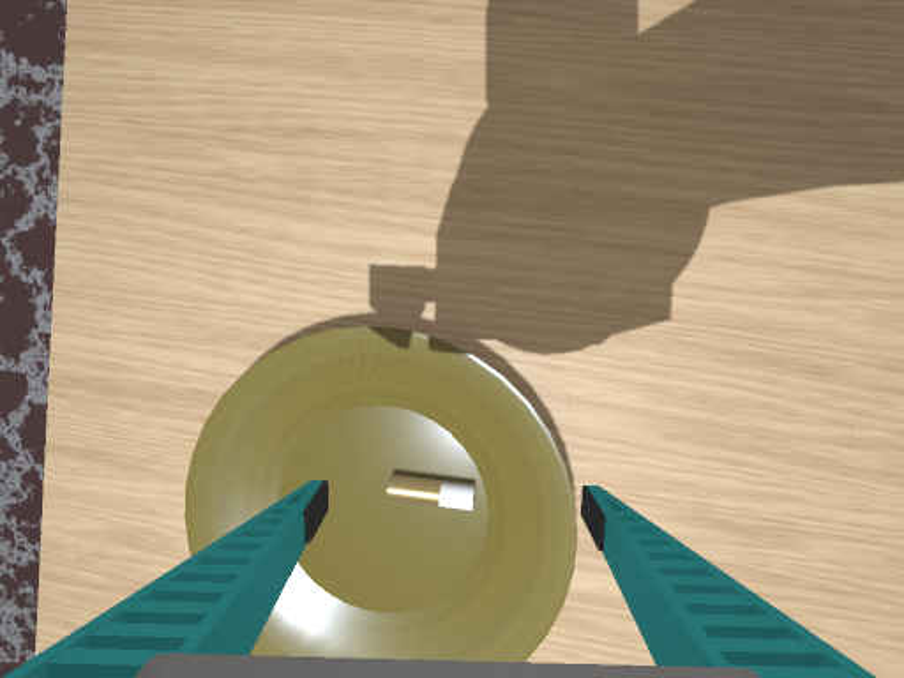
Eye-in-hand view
The forward distance from the fingertips along the tool axis to the plate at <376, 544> is 132 millimeters.
The battery is positioned to the gripper's left.
To be level with the point at <225, 241>, the gripper must still advance 158 millimeters.
The off-center distance of the plate from the gripper centerline is 49 millimeters left.
In the wrist camera frame, the gripper points at the plate by going down.
I need to move sideways to line up with the point at <225, 241>, and the move is 143 millimeters left.
